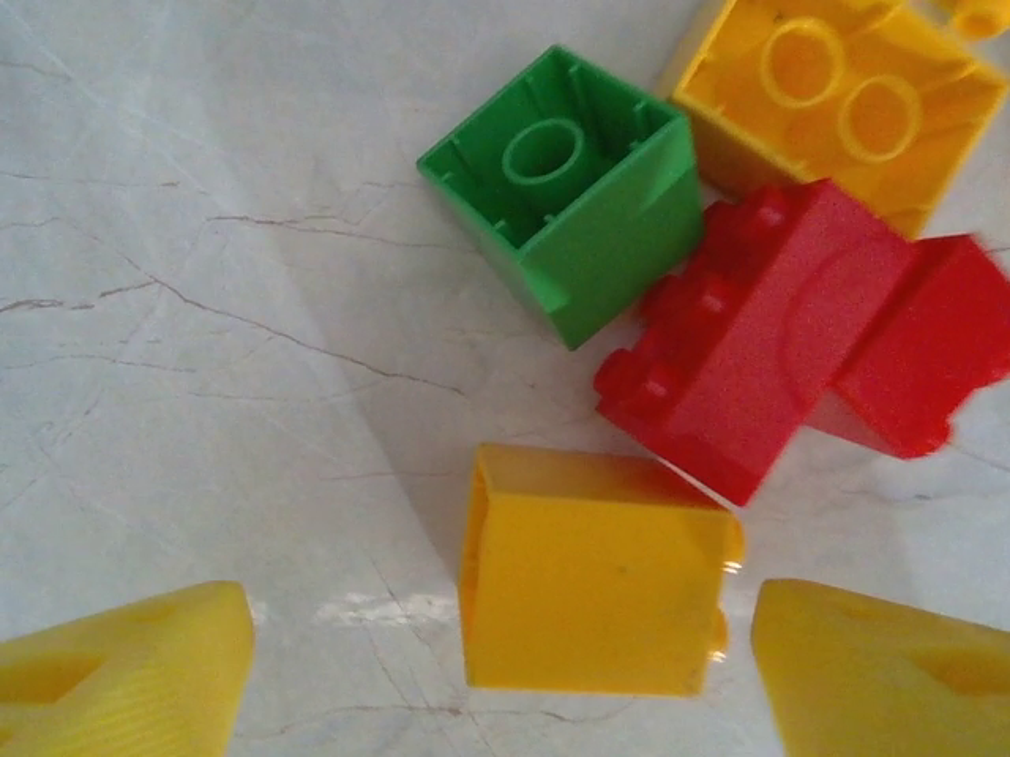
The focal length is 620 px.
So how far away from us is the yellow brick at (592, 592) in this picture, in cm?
9.3 cm

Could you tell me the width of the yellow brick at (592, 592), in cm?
4.8 cm

